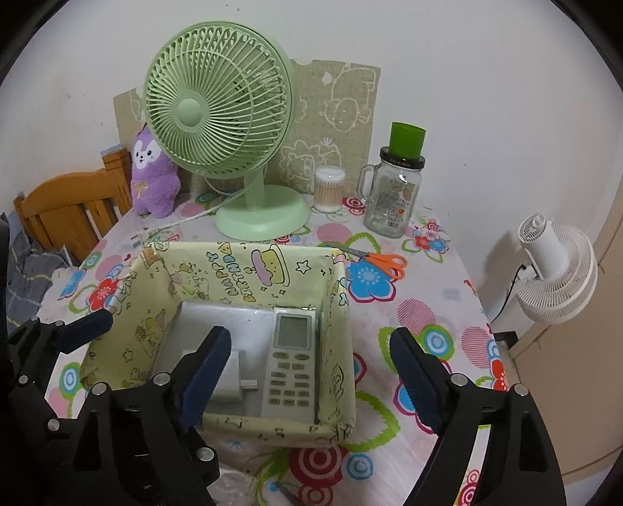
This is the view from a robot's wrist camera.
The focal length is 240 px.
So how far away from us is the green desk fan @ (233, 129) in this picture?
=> roughly 21.7 cm
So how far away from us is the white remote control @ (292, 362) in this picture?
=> roughly 20.4 cm
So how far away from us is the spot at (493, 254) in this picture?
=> roughly 58.2 cm
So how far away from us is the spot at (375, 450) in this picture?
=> roughly 16.4 cm
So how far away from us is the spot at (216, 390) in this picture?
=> roughly 17.4 cm
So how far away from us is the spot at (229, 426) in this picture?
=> roughly 10.2 cm
